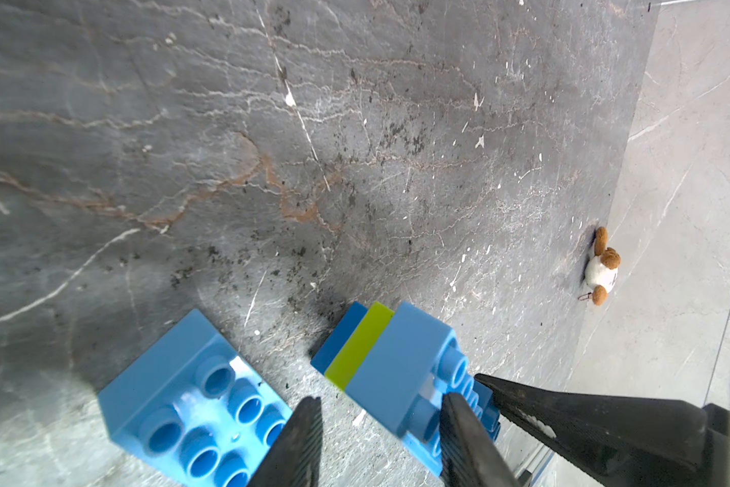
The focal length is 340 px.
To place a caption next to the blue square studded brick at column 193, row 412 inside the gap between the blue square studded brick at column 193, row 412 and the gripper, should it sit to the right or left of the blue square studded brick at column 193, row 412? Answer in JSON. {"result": "right"}
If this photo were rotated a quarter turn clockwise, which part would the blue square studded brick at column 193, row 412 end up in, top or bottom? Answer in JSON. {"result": "top"}
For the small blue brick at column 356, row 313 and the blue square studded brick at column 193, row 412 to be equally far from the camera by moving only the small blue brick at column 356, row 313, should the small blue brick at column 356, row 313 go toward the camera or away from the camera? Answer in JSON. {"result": "toward the camera"}
